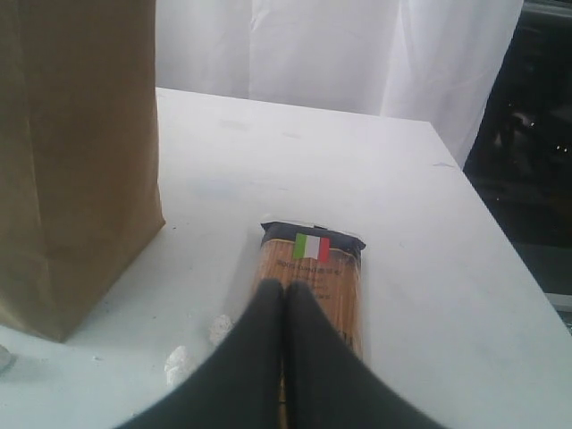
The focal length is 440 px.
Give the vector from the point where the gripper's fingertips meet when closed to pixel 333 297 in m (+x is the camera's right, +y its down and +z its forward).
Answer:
(0.033, 0.038, 0.193)

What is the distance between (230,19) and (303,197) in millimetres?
394

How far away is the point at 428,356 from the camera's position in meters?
0.315

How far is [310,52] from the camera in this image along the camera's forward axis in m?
0.739

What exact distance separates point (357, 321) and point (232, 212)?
0.180 m

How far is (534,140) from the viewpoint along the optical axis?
5.375ft

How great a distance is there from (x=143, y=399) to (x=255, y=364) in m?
0.225

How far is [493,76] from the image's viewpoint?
76.9 centimetres

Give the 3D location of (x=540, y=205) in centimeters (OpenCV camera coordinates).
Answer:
(101.1, 3.7, 176.1)

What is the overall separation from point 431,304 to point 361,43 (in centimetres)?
50.1

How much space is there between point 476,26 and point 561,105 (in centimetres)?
102.8

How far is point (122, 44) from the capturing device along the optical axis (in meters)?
0.262

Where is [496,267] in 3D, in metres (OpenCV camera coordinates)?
(0.195, 0.066, 0.410)

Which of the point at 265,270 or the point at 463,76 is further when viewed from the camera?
the point at 463,76

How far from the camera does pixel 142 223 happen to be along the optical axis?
359mm

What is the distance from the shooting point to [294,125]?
2.106 ft

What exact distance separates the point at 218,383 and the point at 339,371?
20 mm

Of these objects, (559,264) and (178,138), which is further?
(559,264)

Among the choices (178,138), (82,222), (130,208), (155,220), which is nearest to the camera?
(82,222)

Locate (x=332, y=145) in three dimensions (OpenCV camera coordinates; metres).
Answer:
(0.064, -0.069, 0.598)

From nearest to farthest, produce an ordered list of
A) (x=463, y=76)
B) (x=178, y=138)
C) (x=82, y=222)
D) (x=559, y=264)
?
(x=82, y=222)
(x=178, y=138)
(x=463, y=76)
(x=559, y=264)

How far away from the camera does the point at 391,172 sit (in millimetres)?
549

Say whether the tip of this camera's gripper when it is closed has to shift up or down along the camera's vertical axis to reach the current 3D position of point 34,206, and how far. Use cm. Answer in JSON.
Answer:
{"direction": "up", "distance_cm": 2.8}

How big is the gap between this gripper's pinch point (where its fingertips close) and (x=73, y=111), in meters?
0.187

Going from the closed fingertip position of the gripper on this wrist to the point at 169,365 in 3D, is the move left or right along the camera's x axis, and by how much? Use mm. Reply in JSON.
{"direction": "left", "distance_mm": 74}

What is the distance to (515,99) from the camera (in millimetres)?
1491

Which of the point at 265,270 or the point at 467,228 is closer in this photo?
the point at 265,270
